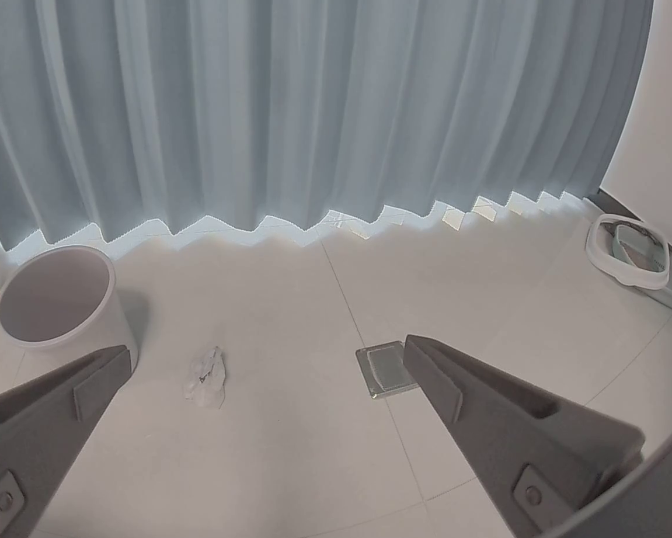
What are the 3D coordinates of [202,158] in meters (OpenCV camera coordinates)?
(-0.355, -0.292, 0.723)

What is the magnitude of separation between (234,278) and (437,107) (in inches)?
28.21

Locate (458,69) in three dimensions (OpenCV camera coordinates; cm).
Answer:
(34.3, -49.5, 67.3)

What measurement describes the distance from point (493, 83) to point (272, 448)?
1013 mm

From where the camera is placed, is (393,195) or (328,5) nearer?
(328,5)

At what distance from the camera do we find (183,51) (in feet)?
1.663

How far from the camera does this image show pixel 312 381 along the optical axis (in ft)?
2.029

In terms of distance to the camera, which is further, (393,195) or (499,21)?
(393,195)

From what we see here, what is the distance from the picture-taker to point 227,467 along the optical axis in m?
0.472

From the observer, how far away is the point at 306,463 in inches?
19.84

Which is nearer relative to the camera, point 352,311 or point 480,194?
point 352,311

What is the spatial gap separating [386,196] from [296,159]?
13.27 inches

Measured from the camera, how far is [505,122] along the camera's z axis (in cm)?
80.5

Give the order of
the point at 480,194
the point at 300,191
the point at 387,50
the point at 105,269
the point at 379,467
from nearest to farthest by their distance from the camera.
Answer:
the point at 105,269 < the point at 379,467 < the point at 387,50 < the point at 300,191 < the point at 480,194

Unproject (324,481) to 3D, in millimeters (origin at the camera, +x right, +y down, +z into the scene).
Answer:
(-4, 366, 486)

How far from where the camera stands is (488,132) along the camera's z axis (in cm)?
83.4

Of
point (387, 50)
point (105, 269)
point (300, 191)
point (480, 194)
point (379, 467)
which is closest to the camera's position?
point (105, 269)

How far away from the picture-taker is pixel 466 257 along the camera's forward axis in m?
0.965

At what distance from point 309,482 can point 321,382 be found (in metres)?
0.194

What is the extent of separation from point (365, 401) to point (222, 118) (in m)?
0.700

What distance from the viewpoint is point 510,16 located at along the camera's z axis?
0.578 meters

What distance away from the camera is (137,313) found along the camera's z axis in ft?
2.082

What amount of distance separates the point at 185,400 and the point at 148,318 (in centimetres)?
23.0
